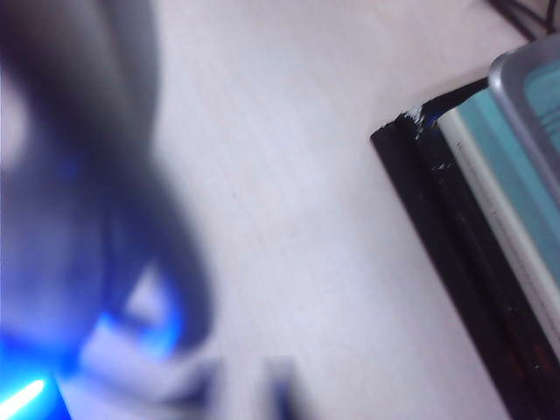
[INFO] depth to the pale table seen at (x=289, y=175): 36.3 centimetres
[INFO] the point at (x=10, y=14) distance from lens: 34.5 centimetres
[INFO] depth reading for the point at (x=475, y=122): 31.3 centimetres
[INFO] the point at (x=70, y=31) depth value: 35.2 centimetres
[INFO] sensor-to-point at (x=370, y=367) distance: 34.0 centimetres
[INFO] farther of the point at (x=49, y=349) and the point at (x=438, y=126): the point at (x=438, y=126)
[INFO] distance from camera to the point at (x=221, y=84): 37.0 centimetres
